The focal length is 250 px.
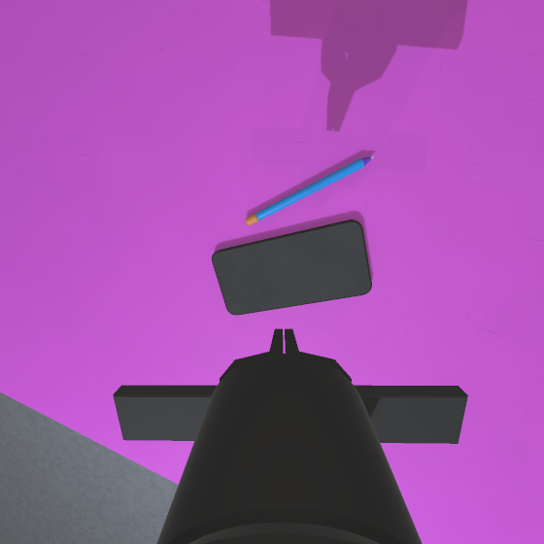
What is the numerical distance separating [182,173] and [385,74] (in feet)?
0.632

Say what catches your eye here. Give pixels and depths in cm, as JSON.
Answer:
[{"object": "pen", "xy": [308, 189], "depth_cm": 21.9}, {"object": "phone", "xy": [294, 269], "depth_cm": 24.0}]

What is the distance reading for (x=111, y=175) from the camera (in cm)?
25.7

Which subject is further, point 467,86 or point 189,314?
point 189,314

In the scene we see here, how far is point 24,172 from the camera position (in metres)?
0.275

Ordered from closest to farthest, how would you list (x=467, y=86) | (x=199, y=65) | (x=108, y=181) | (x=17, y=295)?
(x=467, y=86) → (x=199, y=65) → (x=108, y=181) → (x=17, y=295)

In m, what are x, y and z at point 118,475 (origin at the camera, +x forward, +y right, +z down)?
(1.782, -1.110, 1.468)

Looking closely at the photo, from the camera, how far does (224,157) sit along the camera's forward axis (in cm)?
23.2

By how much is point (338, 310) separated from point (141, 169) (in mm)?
245

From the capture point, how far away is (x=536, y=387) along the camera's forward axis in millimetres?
236

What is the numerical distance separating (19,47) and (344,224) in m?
0.356

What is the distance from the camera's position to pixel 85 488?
1.896 meters

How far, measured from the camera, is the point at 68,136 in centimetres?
25.5

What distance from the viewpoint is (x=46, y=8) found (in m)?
0.226

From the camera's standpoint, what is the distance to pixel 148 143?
0.242 metres

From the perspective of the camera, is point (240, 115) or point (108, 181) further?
point (108, 181)

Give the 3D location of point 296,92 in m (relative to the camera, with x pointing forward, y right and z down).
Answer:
(0.207, 0.021, -0.150)

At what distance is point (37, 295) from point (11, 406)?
93.24 inches
